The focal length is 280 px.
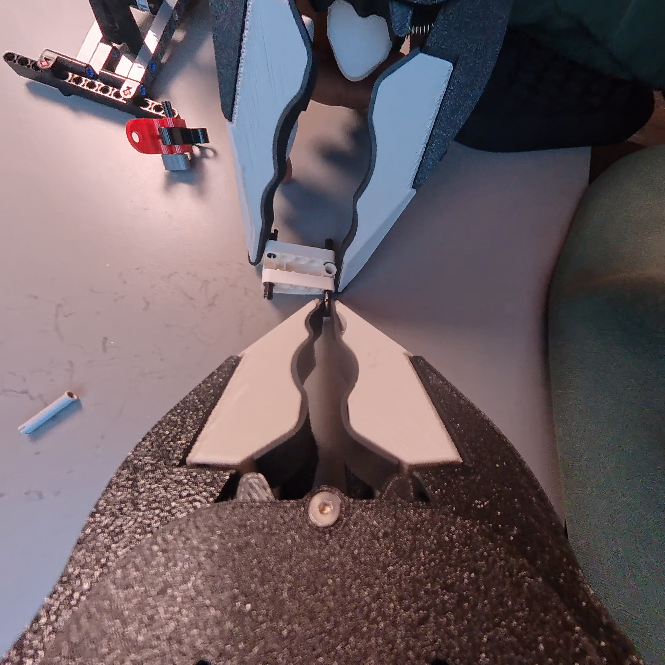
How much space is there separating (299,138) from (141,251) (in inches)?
4.85

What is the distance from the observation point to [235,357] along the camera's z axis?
0.315 ft

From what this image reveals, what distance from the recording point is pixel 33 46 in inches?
7.05

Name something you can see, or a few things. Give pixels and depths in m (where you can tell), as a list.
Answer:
- black pin (326, 301)
- desk (108, 269): 0.153 m
- white frame block (299, 270): 0.154 m

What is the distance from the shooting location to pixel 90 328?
145mm

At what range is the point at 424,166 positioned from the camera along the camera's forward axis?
0.381ft

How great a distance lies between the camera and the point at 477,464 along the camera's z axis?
2.52 inches

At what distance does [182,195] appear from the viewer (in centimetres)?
16.8

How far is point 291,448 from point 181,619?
0.110 feet

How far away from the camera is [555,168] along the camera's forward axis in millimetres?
205

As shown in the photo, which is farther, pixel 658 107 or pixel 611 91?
pixel 658 107

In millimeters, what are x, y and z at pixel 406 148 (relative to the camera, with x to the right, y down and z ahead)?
(30, -75, 113)

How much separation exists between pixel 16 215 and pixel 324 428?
0.20m

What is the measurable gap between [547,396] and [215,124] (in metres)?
0.27

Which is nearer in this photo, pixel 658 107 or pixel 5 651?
pixel 5 651

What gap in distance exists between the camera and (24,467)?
0.13 m

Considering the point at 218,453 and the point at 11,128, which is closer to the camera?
the point at 218,453

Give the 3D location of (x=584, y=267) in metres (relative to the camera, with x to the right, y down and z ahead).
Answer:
(0.147, -0.038, 0.162)
